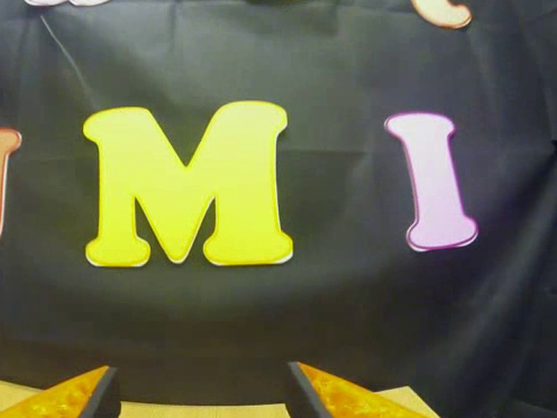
Find the depth of the point at column 279, row 145. Report lengths in cm.

Somewhere near 50.9cm.

What distance is the point at column 471, row 153 from the camera at? Report lengths in cm.

Estimated at 58.9cm.

Which one is closer up, the point at column 209, row 185 or the point at column 441, row 347?

The nearer one is the point at column 209, row 185.

From where this photo was taken, how far away is the point at column 245, row 359? Report lengths in cm.

Estimated at 49.5cm.

Find the distance between the point at column 404, row 299 and the point at column 471, row 153. Report lengths in cm.

Best guess: 31.5cm.

